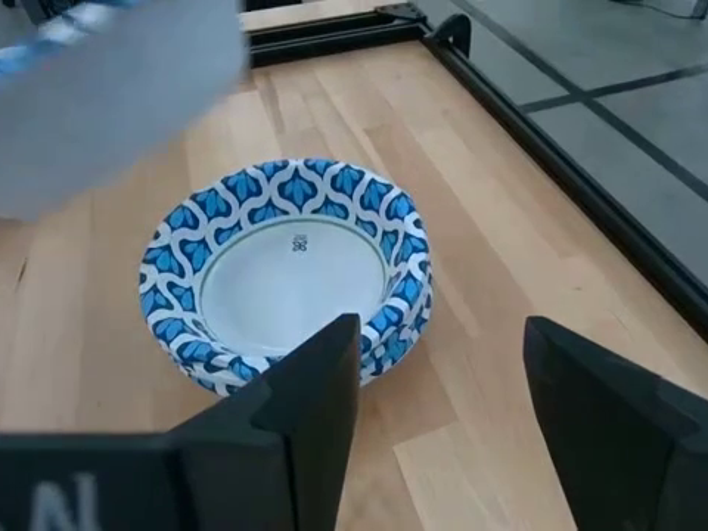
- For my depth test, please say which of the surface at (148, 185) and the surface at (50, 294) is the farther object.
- the surface at (148, 185)
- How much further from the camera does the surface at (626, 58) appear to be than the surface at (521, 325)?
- 2067 mm
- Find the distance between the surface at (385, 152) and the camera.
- 507 mm
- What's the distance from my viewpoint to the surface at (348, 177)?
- 371 mm
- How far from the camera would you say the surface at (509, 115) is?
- 518 mm
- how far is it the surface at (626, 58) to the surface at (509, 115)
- 2468 mm
